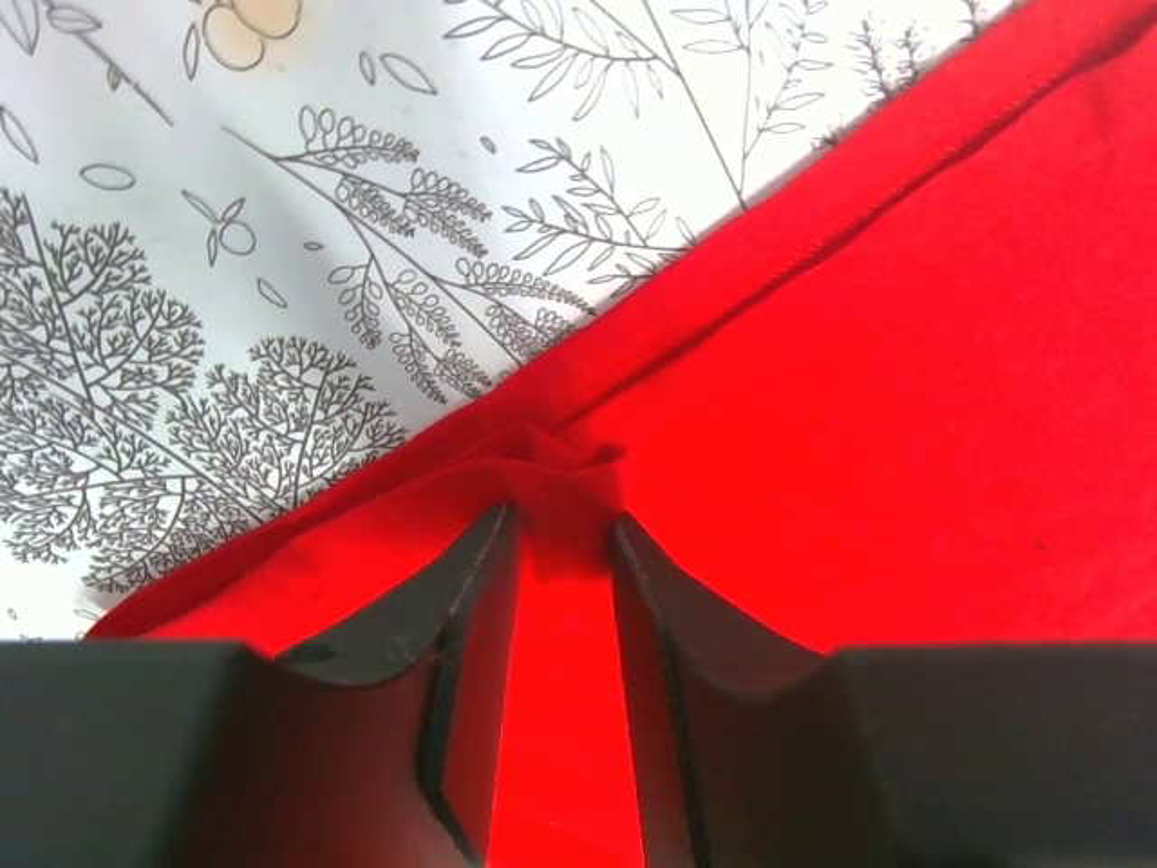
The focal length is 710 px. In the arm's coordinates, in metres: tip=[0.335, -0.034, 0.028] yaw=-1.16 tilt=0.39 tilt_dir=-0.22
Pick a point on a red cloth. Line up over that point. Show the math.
Red cloth: at (874, 411)
Spot straight below the gripper: (556, 523)
Gap right in the picture ~ 0.078 m
Gap up in the picture ~ 0.012 m
Picture right, in the arm's axes = (cos(yaw), sin(yaw)) = (cos(-1.16), sin(-1.16)) = (0.399, -0.917)
Picture up, in the arm's axes = (-sin(yaw), cos(yaw)) = (0.917, 0.399)
Move = gap right * picture right + gap up * picture up = 0.078 * (0.399, -0.917) + 0.012 * (0.917, 0.399) = (0.042, -0.067) m
Target = tip + move = (0.335, -0.034) + (0.042, -0.067) = (0.377, -0.101) m
Length of the move = sqrt(0.042**2 + (-0.067)**2) = 0.079 m
Lined up already (within 0.02 m)? 0.079 >= 0.02, so no
